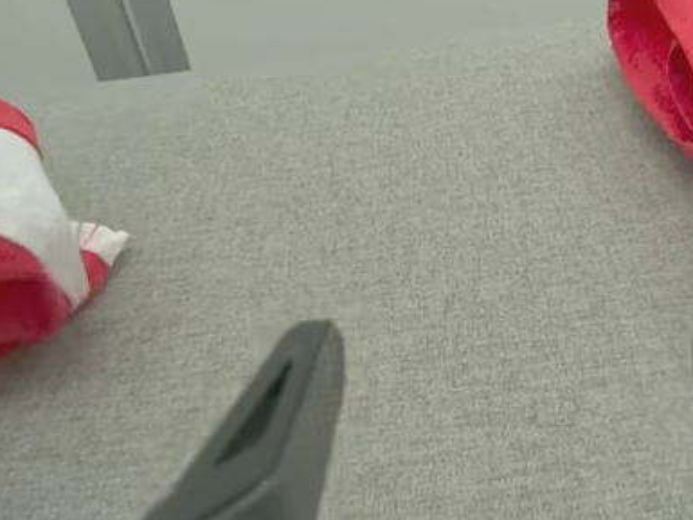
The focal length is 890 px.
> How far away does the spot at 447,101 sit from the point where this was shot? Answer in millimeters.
359
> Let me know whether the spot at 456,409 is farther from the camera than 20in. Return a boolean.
False
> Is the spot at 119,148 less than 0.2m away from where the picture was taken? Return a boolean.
False
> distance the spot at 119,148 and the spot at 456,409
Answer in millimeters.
201
